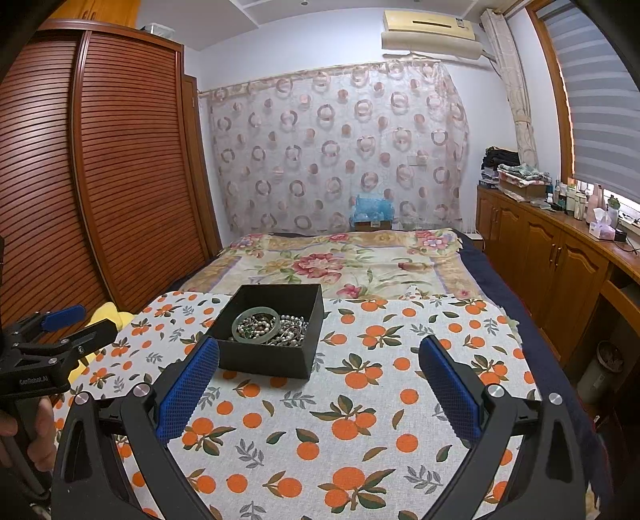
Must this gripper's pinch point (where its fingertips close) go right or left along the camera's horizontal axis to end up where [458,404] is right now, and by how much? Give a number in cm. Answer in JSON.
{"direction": "right", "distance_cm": 4.8}

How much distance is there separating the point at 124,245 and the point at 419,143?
7.009 feet

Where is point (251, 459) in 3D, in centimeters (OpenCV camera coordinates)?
(-6.6, 18.4, 18.1)

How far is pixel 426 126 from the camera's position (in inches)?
65.29

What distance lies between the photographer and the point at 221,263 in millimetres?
1252

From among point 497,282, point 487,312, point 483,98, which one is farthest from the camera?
point 483,98

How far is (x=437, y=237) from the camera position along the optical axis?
131.2 centimetres

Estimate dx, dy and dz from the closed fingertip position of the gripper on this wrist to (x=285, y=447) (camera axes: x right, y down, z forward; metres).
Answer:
(-0.034, 0.136, 0.064)

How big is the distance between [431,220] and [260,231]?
1.602 metres

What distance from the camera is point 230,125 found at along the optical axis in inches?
75.13

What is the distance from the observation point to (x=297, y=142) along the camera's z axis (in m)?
1.927

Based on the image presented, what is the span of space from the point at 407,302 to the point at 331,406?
0.695 ft

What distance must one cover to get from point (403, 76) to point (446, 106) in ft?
1.448

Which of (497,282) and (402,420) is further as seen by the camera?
(497,282)

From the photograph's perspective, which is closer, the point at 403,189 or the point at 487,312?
the point at 487,312

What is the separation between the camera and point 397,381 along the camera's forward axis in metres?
0.251

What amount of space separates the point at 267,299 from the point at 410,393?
243mm

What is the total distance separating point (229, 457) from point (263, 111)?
2327 mm

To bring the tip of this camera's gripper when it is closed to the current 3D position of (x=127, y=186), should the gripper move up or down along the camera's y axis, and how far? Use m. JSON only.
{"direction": "up", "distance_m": 0.399}

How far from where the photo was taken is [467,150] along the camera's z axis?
1.677 m

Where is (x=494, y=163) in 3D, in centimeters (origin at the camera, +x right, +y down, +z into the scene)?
(141.8, -86.1, 147.9)

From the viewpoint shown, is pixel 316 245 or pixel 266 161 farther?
pixel 266 161

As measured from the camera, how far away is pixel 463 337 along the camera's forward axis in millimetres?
288

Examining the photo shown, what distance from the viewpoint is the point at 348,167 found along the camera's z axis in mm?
1974

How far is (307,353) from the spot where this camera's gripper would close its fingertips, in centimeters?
14.7

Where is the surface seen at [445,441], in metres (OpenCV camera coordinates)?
(0.122, 0.164, 0.171)

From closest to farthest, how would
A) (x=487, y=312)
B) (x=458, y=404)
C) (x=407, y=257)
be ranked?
(x=458, y=404) → (x=487, y=312) → (x=407, y=257)
